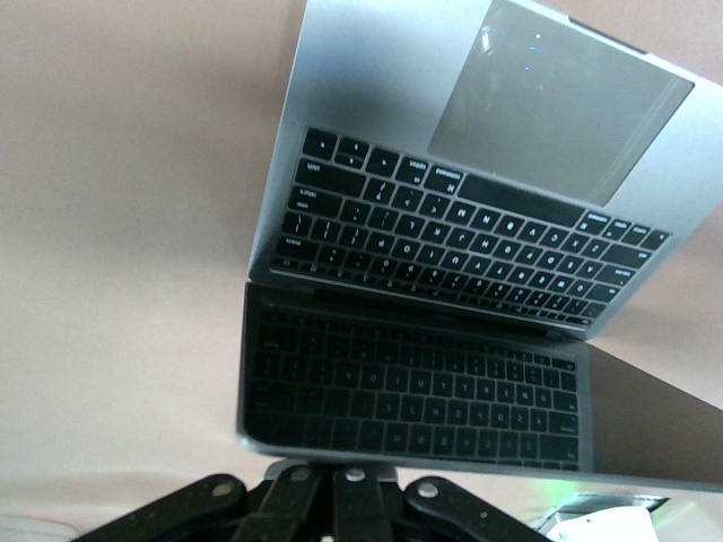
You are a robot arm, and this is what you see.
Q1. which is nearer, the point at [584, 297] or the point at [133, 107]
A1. the point at [133, 107]

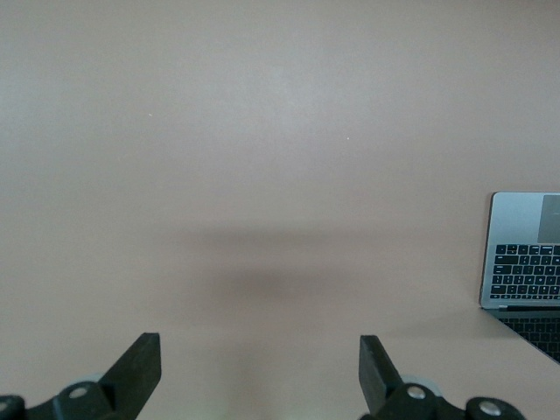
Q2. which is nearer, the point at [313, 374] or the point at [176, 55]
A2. the point at [176, 55]

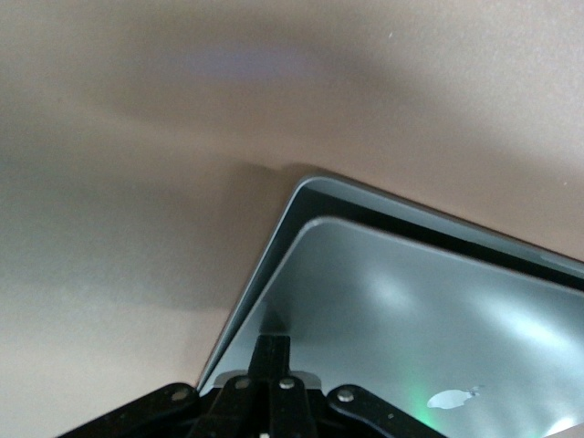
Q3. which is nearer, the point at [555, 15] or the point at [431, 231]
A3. the point at [555, 15]

